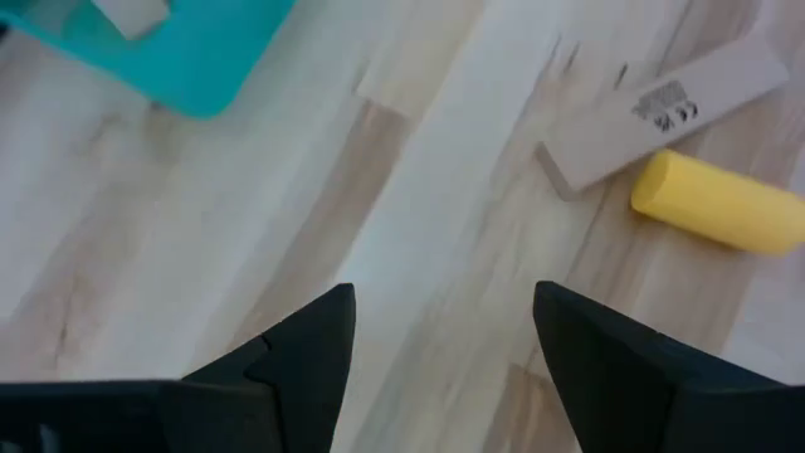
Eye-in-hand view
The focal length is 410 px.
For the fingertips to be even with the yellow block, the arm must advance 0.071 meters.
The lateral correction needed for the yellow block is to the right.
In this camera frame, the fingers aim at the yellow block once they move up.
